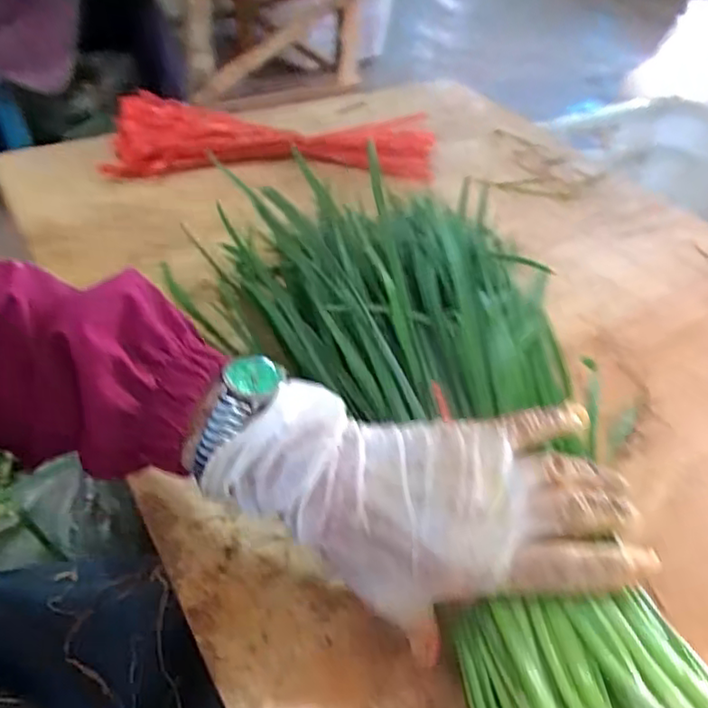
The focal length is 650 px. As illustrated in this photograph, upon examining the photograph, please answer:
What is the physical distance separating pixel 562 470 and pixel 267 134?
534mm

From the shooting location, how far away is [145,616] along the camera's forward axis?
43.4cm

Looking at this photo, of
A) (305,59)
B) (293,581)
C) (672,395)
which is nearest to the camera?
(293,581)

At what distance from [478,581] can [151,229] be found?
46.0 centimetres

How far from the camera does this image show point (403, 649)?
1.066 feet

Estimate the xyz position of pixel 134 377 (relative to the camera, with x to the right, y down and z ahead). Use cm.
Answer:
(-9.2, 1.0, 27.2)

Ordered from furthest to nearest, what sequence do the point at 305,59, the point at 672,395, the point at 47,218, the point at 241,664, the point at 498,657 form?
the point at 305,59
the point at 47,218
the point at 672,395
the point at 241,664
the point at 498,657

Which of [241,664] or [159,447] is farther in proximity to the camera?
[241,664]

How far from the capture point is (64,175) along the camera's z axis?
25.61 inches

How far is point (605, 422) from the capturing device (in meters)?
0.44

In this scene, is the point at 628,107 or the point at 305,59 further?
the point at 305,59

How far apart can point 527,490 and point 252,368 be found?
0.13 m

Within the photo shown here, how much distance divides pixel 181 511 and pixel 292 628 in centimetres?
9.7

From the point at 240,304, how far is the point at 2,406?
0.23 m

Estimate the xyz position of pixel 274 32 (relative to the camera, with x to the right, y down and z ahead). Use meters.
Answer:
(-0.234, -0.939, 1.900)

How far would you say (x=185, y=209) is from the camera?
24.42 inches

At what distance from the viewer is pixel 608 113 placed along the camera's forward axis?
3.406 feet

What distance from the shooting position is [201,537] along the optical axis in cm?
36.9

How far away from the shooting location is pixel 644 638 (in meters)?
0.25

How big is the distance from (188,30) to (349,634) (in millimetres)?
1635

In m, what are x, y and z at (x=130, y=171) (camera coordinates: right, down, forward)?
(-0.233, -0.190, 0.676)

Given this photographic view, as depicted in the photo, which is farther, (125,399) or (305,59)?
(305,59)

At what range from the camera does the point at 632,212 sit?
66.4cm
